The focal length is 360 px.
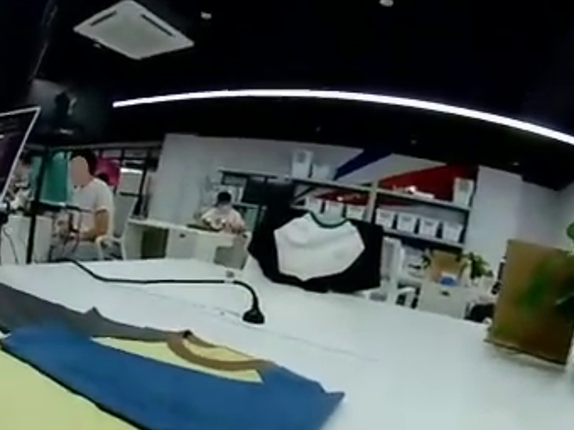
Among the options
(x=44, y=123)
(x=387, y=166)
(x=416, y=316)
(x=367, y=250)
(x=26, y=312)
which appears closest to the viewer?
(x=26, y=312)

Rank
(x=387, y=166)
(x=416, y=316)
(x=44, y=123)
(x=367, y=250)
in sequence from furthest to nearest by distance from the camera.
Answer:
(x=387, y=166)
(x=44, y=123)
(x=367, y=250)
(x=416, y=316)

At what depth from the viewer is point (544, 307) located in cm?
61.2

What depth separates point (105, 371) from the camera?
272mm

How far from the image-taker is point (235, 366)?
34.6 centimetres

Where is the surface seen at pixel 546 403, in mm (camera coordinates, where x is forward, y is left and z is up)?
(335, -349, -242)

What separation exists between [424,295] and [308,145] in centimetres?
370.0

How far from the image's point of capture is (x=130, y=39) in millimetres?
3016

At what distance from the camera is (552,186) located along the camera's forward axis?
424.9 centimetres

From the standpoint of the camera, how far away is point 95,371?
0.267 metres

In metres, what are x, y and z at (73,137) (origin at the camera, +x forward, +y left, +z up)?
(1.845, 1.285, 0.522)

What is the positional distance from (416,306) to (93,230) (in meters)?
2.505

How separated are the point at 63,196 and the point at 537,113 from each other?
4.346 metres

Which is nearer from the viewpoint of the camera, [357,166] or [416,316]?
[416,316]

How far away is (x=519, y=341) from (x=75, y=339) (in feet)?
2.728

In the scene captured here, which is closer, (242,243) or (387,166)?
(242,243)

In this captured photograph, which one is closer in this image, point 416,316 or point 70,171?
point 416,316

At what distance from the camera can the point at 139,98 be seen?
4785 mm

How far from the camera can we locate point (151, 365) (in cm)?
31.2

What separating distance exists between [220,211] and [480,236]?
362.1 cm

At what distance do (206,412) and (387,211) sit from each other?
5038mm

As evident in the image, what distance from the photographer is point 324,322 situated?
2.136 ft

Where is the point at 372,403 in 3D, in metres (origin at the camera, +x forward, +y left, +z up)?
(0.316, -0.084, -0.190)
